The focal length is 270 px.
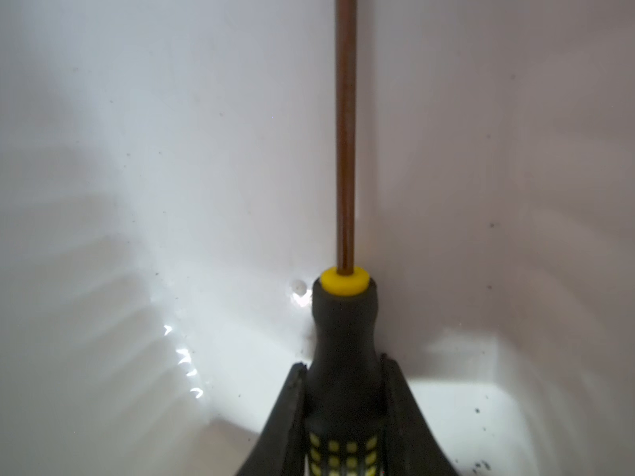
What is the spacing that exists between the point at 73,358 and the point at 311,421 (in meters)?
0.081

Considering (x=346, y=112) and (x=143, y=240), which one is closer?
(x=346, y=112)

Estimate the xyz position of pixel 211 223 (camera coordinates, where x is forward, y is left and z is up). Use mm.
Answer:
(90, 34, 4)

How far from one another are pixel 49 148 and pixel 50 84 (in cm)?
1.6

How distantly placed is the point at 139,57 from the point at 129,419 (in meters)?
0.117

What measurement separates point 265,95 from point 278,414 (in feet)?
0.253

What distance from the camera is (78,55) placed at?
0.258ft

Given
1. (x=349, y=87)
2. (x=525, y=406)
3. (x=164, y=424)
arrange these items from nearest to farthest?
(x=349, y=87) < (x=525, y=406) < (x=164, y=424)

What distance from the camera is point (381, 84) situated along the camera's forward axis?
62mm

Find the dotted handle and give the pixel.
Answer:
[344, 329]

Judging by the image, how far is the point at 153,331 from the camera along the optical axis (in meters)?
0.111

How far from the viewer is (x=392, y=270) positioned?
8.1cm

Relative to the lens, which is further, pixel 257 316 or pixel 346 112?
pixel 257 316

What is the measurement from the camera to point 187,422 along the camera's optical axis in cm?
12.8

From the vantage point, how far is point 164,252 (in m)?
0.101

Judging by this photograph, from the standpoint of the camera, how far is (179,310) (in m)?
0.112

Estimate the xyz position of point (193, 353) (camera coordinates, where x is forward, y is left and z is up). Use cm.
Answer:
(12.2, 5.3, -4.7)

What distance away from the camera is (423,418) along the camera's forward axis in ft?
0.212
